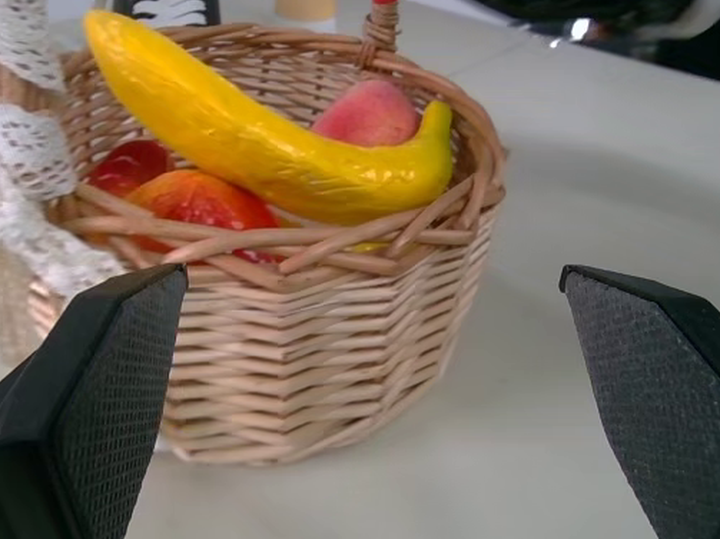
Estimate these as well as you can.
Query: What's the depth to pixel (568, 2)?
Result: about 0.223 metres
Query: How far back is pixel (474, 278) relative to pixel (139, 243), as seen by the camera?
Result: about 0.069 metres
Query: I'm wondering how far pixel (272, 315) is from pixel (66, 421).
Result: about 0.104 metres
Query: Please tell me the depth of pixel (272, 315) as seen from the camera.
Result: about 0.163 metres
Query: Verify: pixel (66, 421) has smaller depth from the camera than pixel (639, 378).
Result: yep
